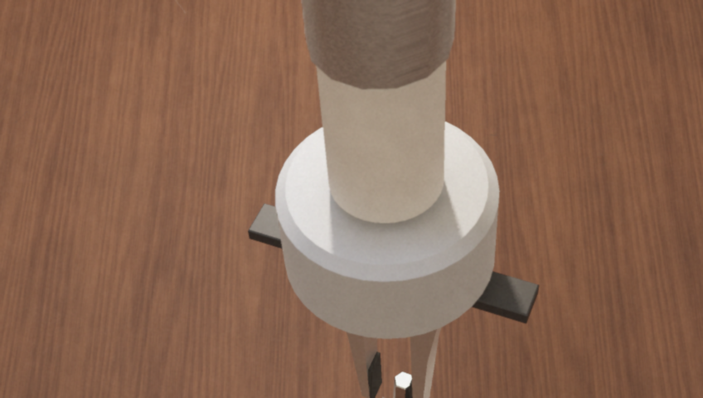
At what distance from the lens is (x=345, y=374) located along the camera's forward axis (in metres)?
0.70

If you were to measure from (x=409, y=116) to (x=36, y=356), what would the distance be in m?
0.41

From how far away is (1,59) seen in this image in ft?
2.62

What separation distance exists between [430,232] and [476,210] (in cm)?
1.8

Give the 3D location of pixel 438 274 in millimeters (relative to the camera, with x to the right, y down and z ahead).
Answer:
(29, 25, 391)

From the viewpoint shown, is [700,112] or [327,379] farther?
[700,112]

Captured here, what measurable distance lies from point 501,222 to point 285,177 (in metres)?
0.35

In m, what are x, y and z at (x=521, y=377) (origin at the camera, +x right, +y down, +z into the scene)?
(0.102, 0.107, 0.697)

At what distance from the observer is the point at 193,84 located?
791 millimetres

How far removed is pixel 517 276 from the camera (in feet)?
2.39

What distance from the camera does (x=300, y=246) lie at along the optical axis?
39.8cm

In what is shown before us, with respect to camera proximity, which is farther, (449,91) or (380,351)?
(449,91)

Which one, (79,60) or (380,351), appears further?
(79,60)

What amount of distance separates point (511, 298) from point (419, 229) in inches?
2.12

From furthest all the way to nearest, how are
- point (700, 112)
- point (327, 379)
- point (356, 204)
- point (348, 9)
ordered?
point (700, 112) > point (327, 379) > point (356, 204) > point (348, 9)

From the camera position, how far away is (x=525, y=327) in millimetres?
712

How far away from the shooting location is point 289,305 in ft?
2.35

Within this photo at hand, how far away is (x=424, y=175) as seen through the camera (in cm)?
38.3

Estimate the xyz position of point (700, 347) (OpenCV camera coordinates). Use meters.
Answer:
(0.212, 0.090, 0.708)

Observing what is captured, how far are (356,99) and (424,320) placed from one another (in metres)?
0.10

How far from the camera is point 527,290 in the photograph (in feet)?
1.41

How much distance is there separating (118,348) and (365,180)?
1.197ft

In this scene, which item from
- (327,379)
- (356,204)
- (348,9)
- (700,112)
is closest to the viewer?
(348,9)
